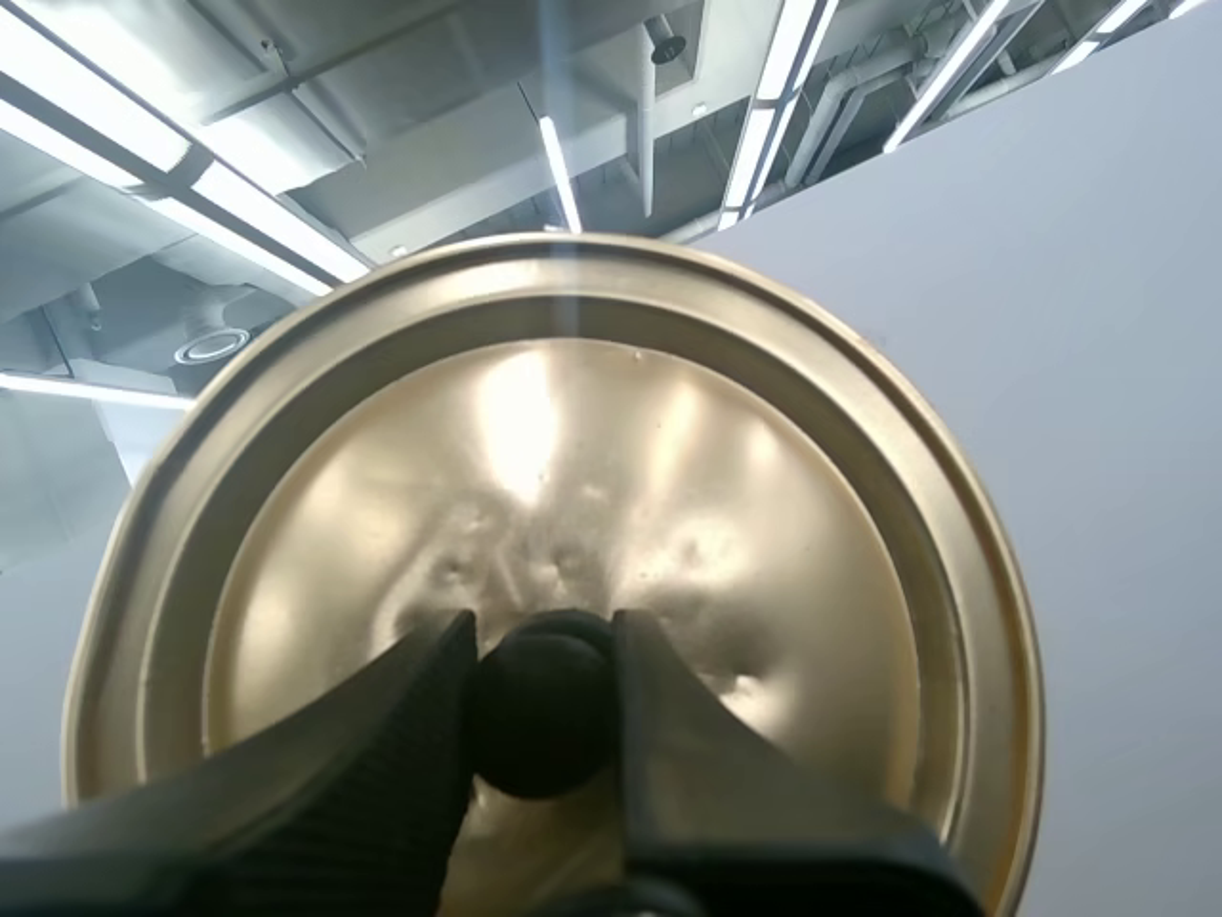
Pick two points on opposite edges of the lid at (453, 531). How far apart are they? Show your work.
Actual span ≈ 17.6 cm
Edge pixels: (136, 492), (1023, 601)
Span in the image = sqrt((1023 - 136)^2 + (601 - 492)^2) = 894 px
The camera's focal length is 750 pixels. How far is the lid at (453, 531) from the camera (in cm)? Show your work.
Distance from the camera = focal length * actual span / span in the image = 750 * 17.6 / 894 = 14.8 cm
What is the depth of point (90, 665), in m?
0.141
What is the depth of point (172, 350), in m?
3.079
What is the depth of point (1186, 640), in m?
0.327
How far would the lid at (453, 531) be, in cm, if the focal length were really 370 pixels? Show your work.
Distance from the camera = focal length * actual span / span in the image = 370 * 17.6 / 894 = 7.3 cm
